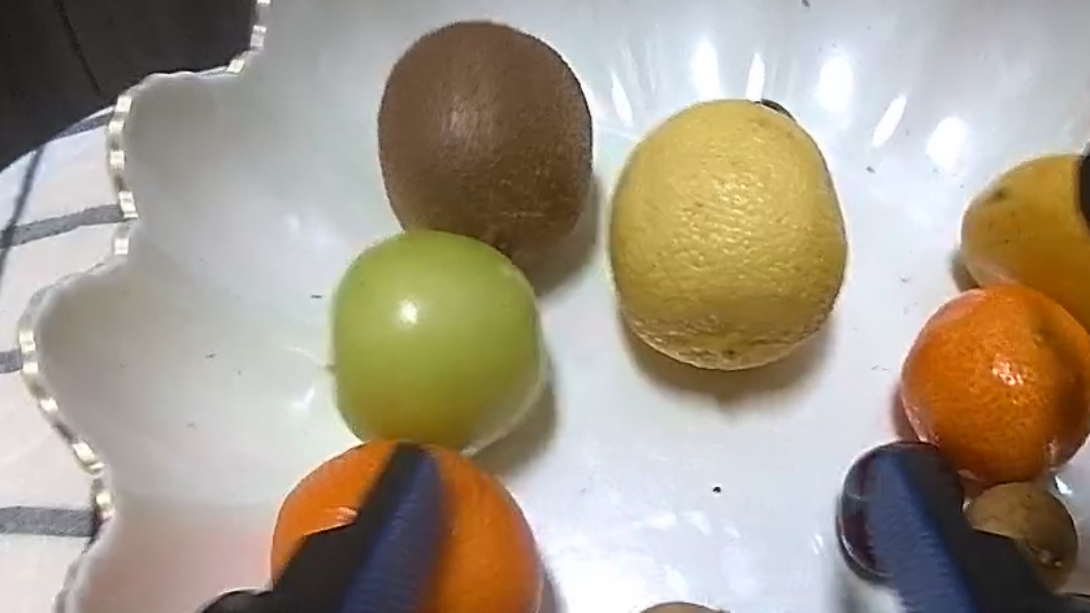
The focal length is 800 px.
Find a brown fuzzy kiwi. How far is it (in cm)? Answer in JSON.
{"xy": [487, 133], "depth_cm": 17.1}
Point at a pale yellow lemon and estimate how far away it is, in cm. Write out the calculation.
Pixel: (728, 237)
Edges: (707, 101), (745, 370)
Size in pixels = sqrt((745 - 707)^2 + (370 - 101)^2) = 272 px
Real size ≈ 5.8 cm
Depth = focal length * real size / size in pixels = 800 * 5.8 / 272 = 17.1 cm
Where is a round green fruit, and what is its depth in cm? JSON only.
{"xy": [435, 334], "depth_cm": 14.4}
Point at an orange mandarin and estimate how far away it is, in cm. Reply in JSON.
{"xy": [1001, 386], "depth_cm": 15.5}
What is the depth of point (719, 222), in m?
0.156
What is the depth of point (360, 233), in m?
0.198
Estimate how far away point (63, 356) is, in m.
0.117
